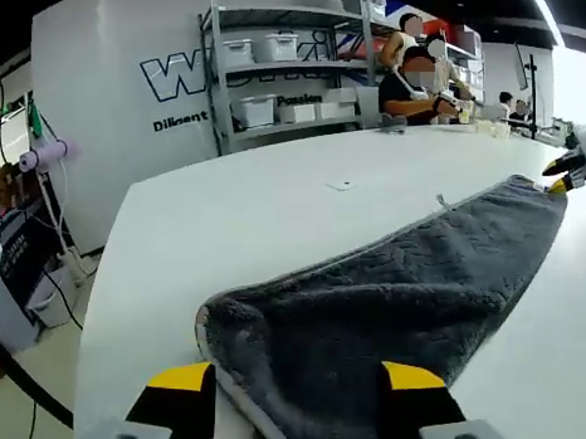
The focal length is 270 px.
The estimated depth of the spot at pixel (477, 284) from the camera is 0.18 metres.
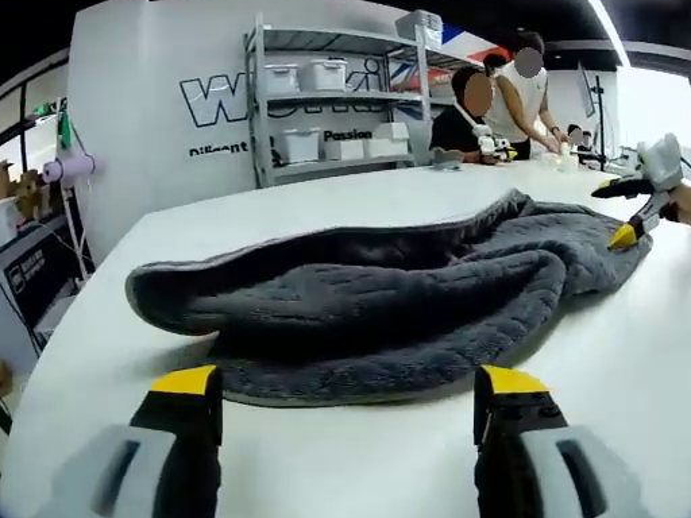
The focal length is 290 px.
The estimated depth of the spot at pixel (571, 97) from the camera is 3.99 metres.
